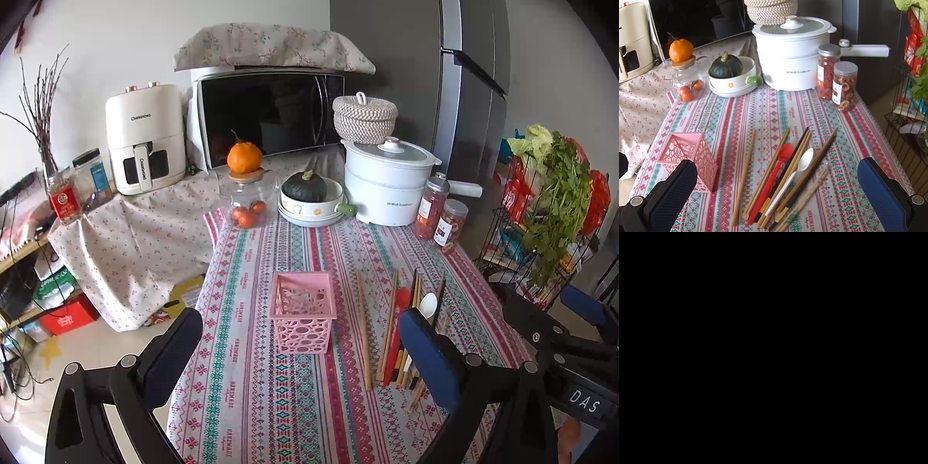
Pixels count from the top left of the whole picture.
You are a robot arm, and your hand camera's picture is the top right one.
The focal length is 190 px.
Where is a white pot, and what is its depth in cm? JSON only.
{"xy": [793, 53], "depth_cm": 48.1}
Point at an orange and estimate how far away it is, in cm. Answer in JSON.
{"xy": [681, 50], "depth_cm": 51.3}
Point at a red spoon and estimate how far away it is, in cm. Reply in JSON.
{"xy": [775, 173], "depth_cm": 34.5}
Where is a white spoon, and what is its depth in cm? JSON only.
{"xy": [804, 161], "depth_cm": 36.5}
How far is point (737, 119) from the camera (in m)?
0.496
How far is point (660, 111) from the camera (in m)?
0.712
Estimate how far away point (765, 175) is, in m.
0.348
